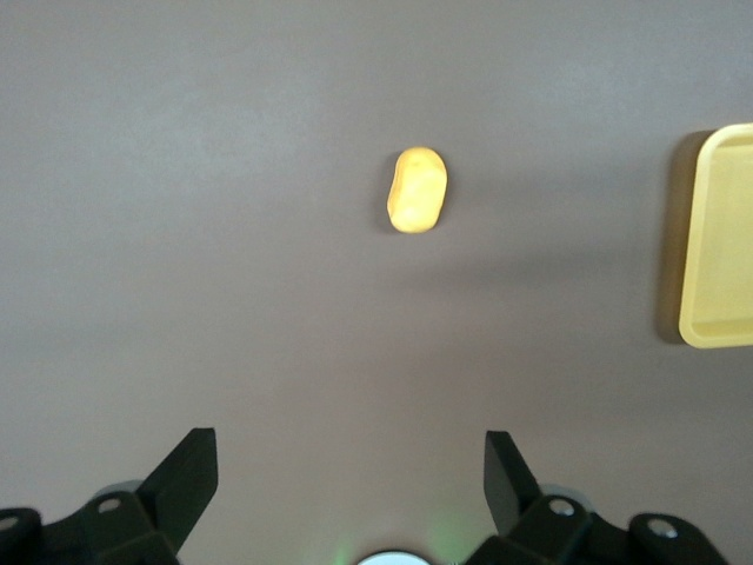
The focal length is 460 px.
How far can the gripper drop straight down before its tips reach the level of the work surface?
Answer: I'd estimate 39.2 centimetres.
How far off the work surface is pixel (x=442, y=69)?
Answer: Its height is 0.0 centimetres.
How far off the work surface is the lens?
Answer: The camera is at 53.4 centimetres.
